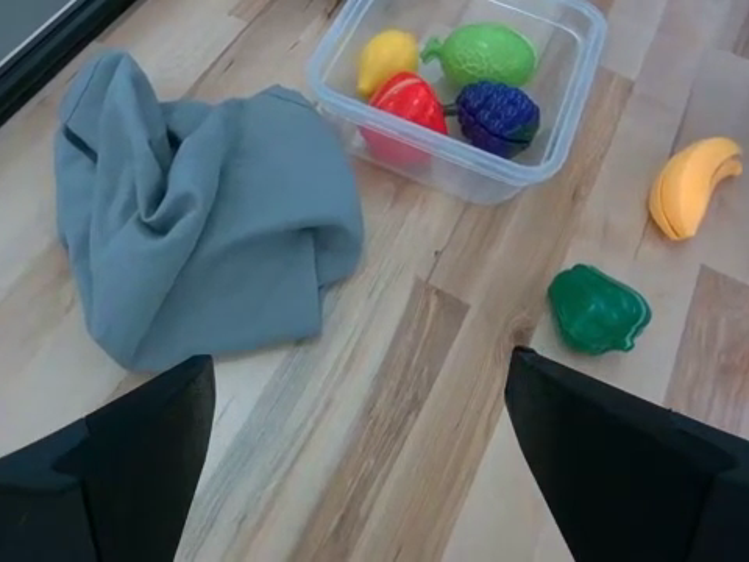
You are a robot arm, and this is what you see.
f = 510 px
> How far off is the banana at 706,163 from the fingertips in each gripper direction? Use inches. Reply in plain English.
To bring the fingertips to the banana at 706,163, the gripper must move 10.5 inches right, 0.7 inches up and 10.4 inches forward.
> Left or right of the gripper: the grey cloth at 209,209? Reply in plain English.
Compared with the jaws, the grey cloth at 209,209 is off to the left.
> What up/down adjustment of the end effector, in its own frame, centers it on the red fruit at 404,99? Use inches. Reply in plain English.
The gripper's vertical error to the red fruit at 404,99, expressed in its own frame, is 2.3 inches up.
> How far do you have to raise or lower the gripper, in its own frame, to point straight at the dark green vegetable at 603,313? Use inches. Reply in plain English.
The gripper's vertical error to the dark green vegetable at 603,313, expressed in its own frame, is 2.4 inches down.
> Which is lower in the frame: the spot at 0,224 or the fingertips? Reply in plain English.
The fingertips are lower in the frame.
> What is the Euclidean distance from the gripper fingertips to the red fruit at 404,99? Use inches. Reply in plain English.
Measured at the fingertips, my distance to the red fruit at 404,99 is 10.6 inches.
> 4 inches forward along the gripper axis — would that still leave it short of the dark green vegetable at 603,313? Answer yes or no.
Yes
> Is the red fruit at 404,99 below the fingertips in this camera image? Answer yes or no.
No.
